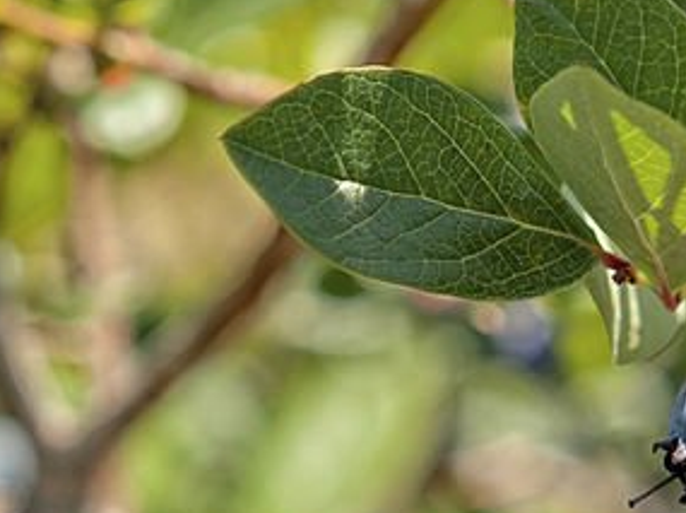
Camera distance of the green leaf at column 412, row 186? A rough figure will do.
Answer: Depth: 35 cm.
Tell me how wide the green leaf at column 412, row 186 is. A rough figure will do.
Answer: It measures about 2 cm.
